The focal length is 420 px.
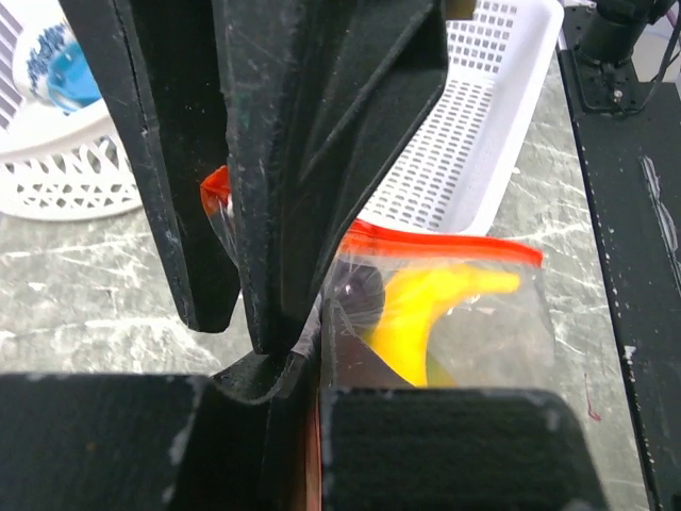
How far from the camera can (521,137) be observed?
1.226 feet

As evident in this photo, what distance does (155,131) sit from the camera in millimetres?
73

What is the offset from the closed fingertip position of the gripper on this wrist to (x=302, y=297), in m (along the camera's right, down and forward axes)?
(-0.002, -0.009, -0.061)

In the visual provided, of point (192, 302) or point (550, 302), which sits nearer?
point (192, 302)

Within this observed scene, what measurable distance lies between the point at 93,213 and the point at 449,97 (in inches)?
18.34

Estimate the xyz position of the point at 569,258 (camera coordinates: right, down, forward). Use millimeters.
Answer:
(239, 0, 428)

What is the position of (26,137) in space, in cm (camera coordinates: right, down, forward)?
(-26.6, -10.2, 35.0)

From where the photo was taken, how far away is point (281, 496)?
70mm

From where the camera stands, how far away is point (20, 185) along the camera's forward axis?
0.528 m

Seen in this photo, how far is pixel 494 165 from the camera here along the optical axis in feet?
1.220

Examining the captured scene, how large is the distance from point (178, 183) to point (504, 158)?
1.126ft

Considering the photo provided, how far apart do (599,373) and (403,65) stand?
385 mm

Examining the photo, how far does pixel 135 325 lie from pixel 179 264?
404 millimetres

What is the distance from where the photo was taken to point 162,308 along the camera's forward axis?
44.5 cm

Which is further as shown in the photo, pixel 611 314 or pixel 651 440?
pixel 611 314

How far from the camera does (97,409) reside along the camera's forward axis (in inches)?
1.26

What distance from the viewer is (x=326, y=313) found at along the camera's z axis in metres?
0.126

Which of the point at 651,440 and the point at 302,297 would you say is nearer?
the point at 302,297

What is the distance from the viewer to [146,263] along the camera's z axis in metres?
0.472

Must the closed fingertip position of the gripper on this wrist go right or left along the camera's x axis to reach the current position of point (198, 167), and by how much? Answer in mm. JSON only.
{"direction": "left", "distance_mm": 22}

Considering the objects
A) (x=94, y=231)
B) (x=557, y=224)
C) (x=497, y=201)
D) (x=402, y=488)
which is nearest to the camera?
(x=402, y=488)

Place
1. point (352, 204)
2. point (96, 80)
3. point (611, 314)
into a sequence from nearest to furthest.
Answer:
1. point (96, 80)
2. point (352, 204)
3. point (611, 314)

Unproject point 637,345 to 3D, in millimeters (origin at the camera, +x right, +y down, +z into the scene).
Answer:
(277, 81, 382)

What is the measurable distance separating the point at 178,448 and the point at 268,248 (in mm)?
46

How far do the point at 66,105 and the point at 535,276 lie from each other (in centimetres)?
54.1

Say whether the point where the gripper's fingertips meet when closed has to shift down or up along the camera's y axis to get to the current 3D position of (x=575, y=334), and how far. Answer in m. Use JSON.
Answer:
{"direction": "down", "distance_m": 0.055}

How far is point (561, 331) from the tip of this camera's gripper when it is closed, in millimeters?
334
